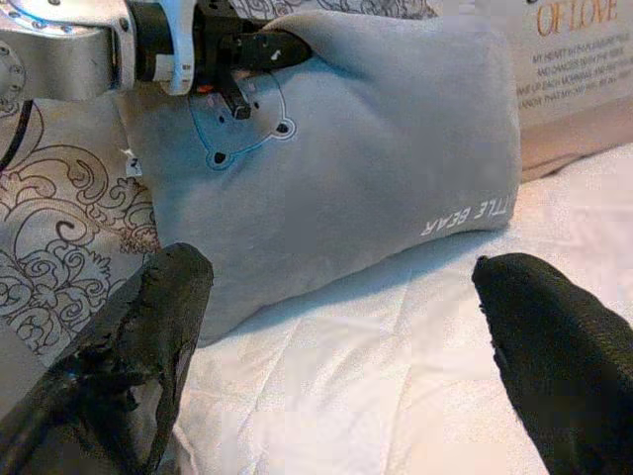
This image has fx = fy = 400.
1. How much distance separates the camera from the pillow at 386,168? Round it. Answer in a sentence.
The pillow at 386,168 sits 13 inches from the camera.
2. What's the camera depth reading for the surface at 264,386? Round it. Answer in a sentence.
The camera depth at the surface at 264,386 is 13 inches.
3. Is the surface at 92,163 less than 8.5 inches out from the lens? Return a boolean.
False
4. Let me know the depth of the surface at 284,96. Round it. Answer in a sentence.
In camera coordinates, the surface at 284,96 has a depth of 12 inches.
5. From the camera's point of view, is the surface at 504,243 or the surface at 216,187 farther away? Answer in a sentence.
Between the surface at 216,187 and the surface at 504,243, the one lying at greater depth is the surface at 504,243.
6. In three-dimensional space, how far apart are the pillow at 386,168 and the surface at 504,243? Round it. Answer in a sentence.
The segment joining the pillow at 386,168 and the surface at 504,243 has a length of 8 inches.
